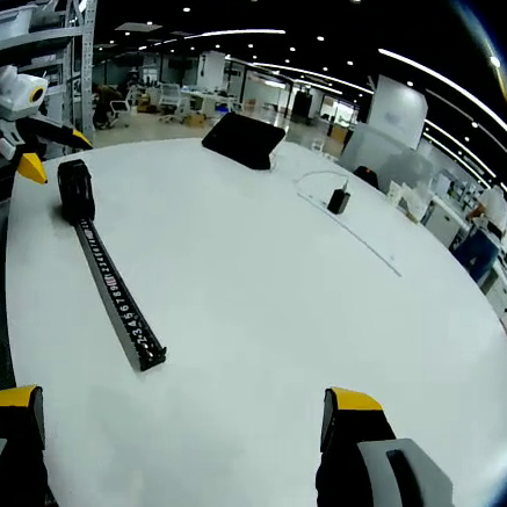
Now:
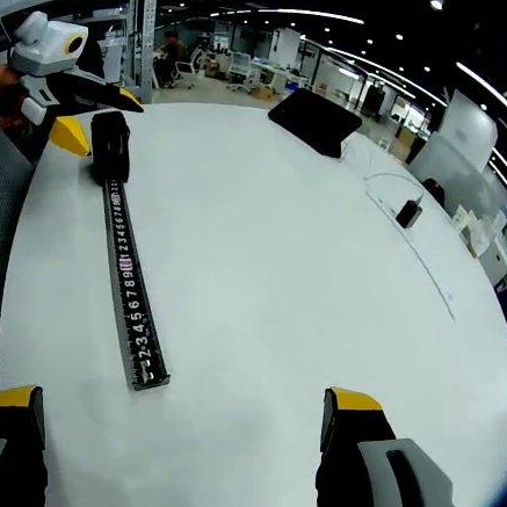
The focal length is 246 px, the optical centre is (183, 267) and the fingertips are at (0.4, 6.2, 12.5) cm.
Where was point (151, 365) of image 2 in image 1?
[149, 346]
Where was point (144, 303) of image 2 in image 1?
[133, 306]
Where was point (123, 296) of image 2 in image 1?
[115, 303]
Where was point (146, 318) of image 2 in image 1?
[137, 315]
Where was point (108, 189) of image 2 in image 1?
[81, 227]
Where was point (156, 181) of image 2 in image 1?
[118, 216]
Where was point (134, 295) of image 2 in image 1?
[122, 301]
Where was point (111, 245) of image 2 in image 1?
[95, 268]
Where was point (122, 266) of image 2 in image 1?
[108, 282]
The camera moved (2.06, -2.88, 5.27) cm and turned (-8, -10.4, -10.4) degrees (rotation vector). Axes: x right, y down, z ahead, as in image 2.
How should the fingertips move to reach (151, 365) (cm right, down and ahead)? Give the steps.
In image 1: (149, 346)
Lens distortion: small
With the camera's turn undone = (149, 346) rotated by (8, 10.4, 10.4) degrees = (184, 306)
Shift in y = 306 - 365 = -59 px
Pixels from centre = 306 - 267 = 39 px
Depth = (focal length · move down - pixels from centre · move ahead) / shift = (246 · (-2.88) - 39 · 5.27) / (-59) = (-708.48 - 205.53) / (-59) = -914.01 / (-59) = 15.5 cm
Right of the camera ≈ -2.1 cm
Down from the camera ≈ 6.5 cm
From the fingertips = (right, down, depth) - fingertips = (-2.1, 6.5, 15.5) - (0.4, 6.2, 12.5) = (-2.5, 0.3, 3.0) cm
Between the fingers? no
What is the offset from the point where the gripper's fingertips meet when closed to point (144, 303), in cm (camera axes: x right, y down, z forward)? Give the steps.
In image 1: (133, 306)
Lens distortion: small
With the camera's turn undone = (133, 306) rotated by (8, 10.4, 10.4) degrees = (176, 266)
Shift in y = 266 - 303 = -37 px
Pixels from centre = 266 - 267 = -1 px
Depth = (focal length · move down - pixels from centre · move ahead) / shift = (246 · (-2.88) - (-1) · 5.27) / (-37) = (-708.48 - (-5.27)) / (-37) = -703.21 / (-37) = 19.0 cm
Right of the camera = (x - centre x) · depth / focal length = (144 - 183) · 19.0 / 246 = -3.0 cm
Down from the camera = (y - centre y) · depth / focal length = (303 - 267) · 19.0 / 246 = 2.8 cm
From the fingertips = (right, down, depth) - fingertips = (-3.0, 2.8, 19.0) - (0.4, 6.2, 12.5) = (-3.4, -3.4, 6.5) cm
Between the fingers? no
